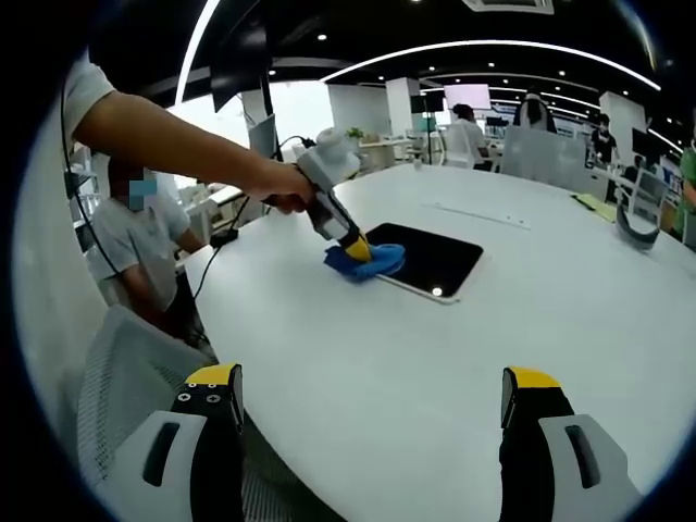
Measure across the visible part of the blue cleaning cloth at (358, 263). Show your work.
Actual span ≈ 12.0 cm
Edge pixels: (326, 265), (404, 261)
Span in the image = √((404 - 326)² + (265 - 261)²) = 78 px
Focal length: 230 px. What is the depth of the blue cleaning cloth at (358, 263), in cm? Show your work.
Distance from the camera = focal length · actual span / span in the image = 230 · 12.0 / 78 = 35.4 cm
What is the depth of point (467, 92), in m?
2.153
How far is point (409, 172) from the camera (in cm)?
100.8
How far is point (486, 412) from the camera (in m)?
0.148
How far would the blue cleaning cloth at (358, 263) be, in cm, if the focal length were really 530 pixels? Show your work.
Distance from the camera = focal length · actual span / span in the image = 530 · 12.0 / 78 = 81.5 cm
